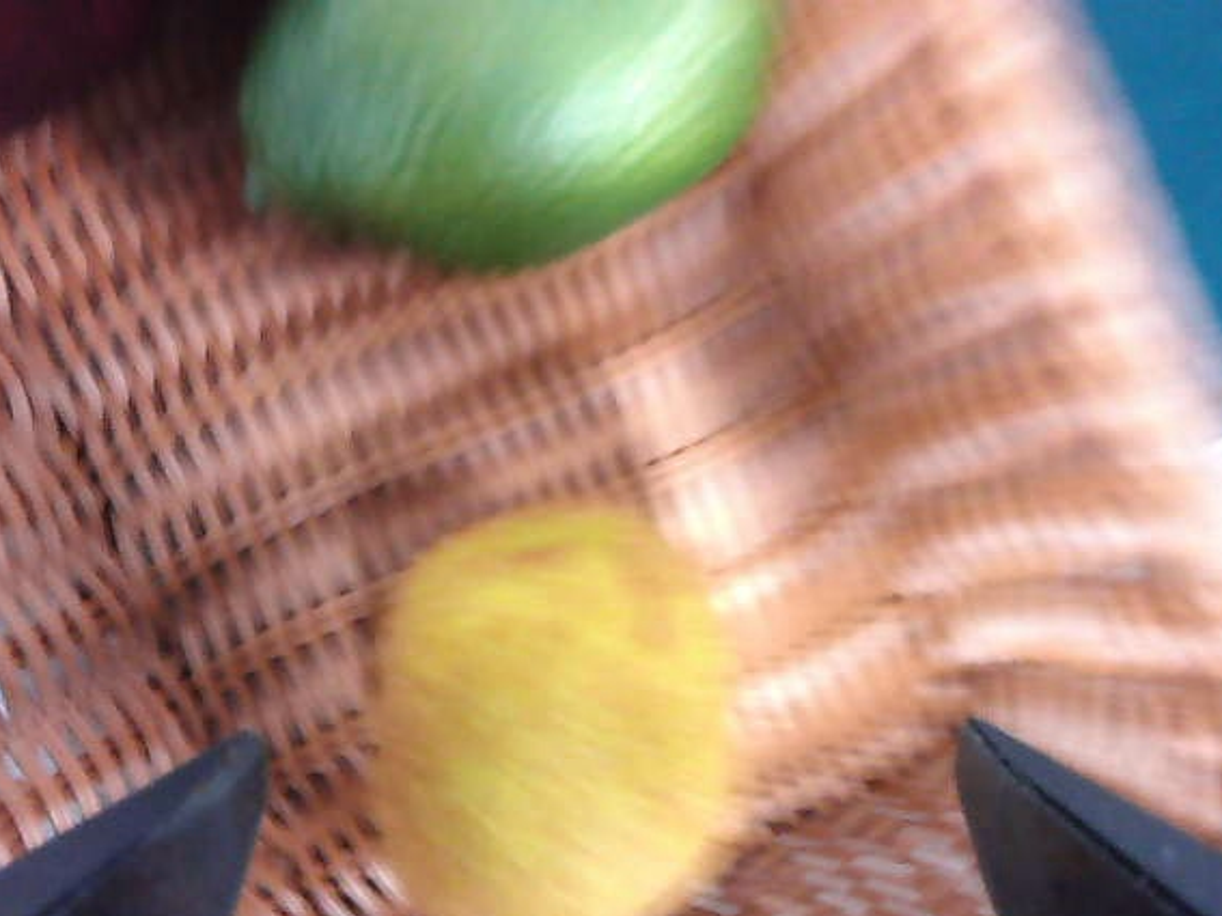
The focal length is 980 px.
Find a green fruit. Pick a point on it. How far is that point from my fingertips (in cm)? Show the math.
Where the fingertips would meet: at (623, 753), depth ≈ 12.3 cm
Green fruit: at (492, 121), depth ≈ 13.6 cm
Forward = object depth − fingertip depth = 13.6 − 12.3 = 1.3 cm
Right of the fingertips ≈ -1.8 cm
Down from the fingertips ≈ -8.5 cm
Straight-line distance = √(forward² + right² + down²) = √(1.3² + (-1.8)² + (-8.5)²) = 8.8 cm
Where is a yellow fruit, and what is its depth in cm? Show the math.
Location: (550, 731)
Edges: (374, 737), (738, 725)
Span in the image = √((738 − 374)² + (737 − 725)²) = 364 px
True span ≈ 5.5 cm
Depth = focal length × true span / span in the image = 980 × 5.5 / 364 = 14.8 cm
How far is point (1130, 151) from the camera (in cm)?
20.1
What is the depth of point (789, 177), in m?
0.171
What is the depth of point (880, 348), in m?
0.171
